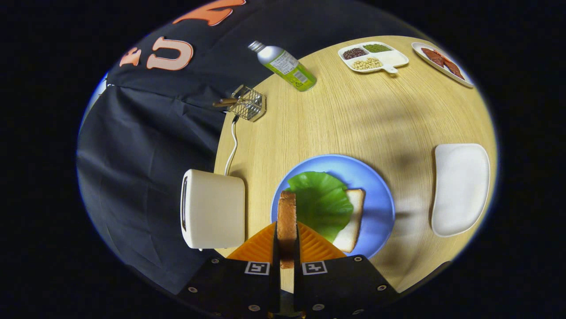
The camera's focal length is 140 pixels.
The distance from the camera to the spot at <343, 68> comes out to 25.7 cm.
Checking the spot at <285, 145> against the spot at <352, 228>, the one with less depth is the spot at <352, 228>.
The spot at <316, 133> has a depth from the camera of 27.8 cm.
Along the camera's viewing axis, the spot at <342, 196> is 18.7 cm out.
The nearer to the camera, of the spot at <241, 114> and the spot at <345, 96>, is the spot at <345, 96>.
